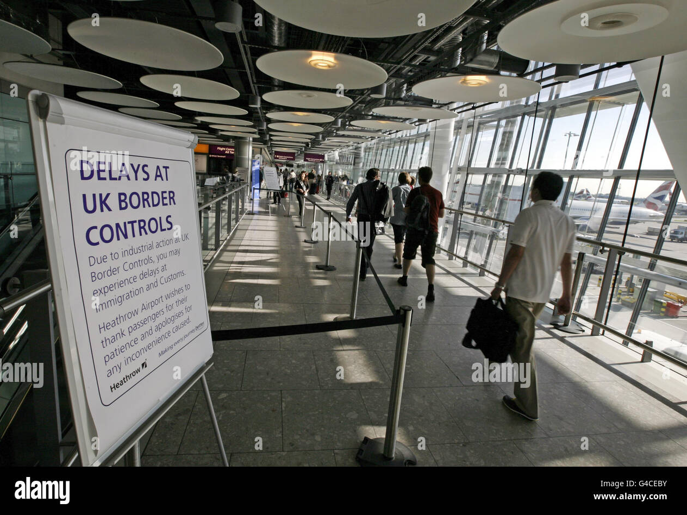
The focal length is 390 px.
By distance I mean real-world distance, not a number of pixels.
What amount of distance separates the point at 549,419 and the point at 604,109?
34.6 ft

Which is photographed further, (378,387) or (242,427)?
(378,387)

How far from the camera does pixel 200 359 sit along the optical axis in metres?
2.06

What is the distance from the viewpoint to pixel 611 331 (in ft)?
16.4

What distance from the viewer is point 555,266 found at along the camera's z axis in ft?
10.8

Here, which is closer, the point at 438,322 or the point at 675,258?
the point at 675,258

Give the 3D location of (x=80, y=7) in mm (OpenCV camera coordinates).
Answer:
(-5285, -5030, 7718)

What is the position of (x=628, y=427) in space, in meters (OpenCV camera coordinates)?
(2.46, 1.47, 3.35)

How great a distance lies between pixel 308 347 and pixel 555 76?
6226 millimetres

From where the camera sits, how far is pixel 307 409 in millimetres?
3246

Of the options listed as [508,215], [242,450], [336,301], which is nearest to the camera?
[242,450]

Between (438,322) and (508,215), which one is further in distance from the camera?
(508,215)

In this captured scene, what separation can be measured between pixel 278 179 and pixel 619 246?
18345mm

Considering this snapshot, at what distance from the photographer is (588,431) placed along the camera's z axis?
10.7 ft

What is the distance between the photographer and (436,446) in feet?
9.63

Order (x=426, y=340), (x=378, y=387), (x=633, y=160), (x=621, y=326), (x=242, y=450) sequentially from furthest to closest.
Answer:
1. (x=621, y=326)
2. (x=633, y=160)
3. (x=426, y=340)
4. (x=378, y=387)
5. (x=242, y=450)

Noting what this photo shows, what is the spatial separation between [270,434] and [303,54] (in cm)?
433

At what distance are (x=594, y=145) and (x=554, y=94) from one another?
98.6 inches

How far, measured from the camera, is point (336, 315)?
5484 millimetres

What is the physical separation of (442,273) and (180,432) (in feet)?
21.3

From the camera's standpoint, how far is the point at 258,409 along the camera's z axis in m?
3.19

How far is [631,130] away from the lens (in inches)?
386
